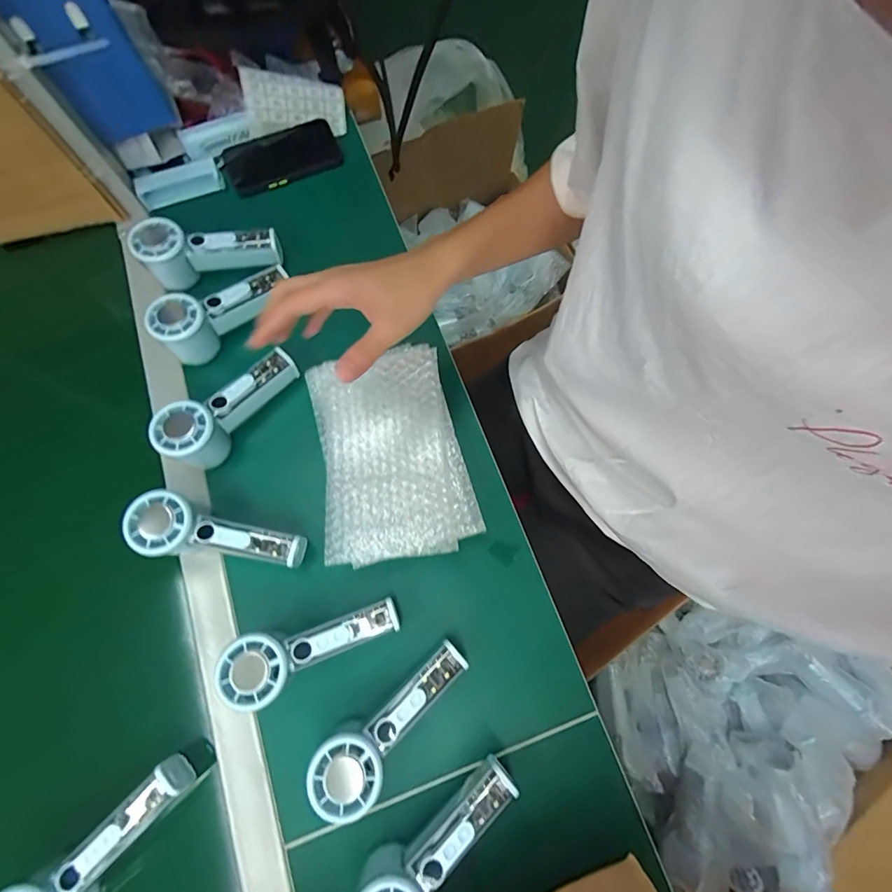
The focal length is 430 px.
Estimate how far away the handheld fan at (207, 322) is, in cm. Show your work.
Opposite edges: (181, 363), (279, 265)
Physical size ≈ 15.6 cm
Size in pixels = √((279 - 181)² + (363 - 265)²) = 139 px
Depth = focal length × physical size / size in pixels = 430 × 15.6 / 139 = 48.3 cm
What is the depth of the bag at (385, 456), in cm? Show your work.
Opposite edges: (390, 348), (424, 557)
Physical size ≈ 21.6 cm
Size in pixels = √((424 - 390)² + (557 - 348)²) = 212 px
Depth = focal length × physical size / size in pixels = 430 × 21.6 / 212 = 43.8 cm
